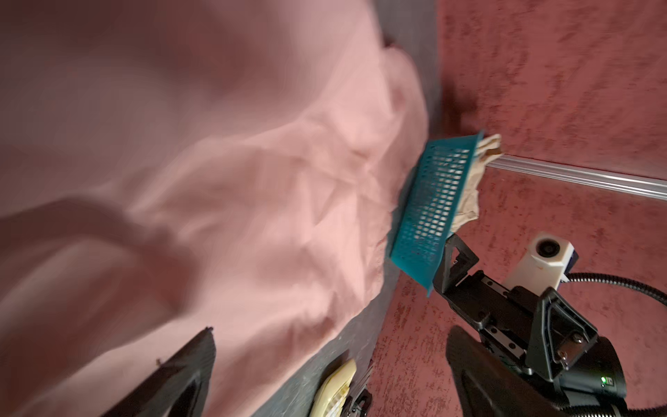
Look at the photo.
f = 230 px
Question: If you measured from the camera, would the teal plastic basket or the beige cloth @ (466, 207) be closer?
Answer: the teal plastic basket

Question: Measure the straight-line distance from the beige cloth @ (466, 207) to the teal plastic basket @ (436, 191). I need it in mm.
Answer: 215 millimetres

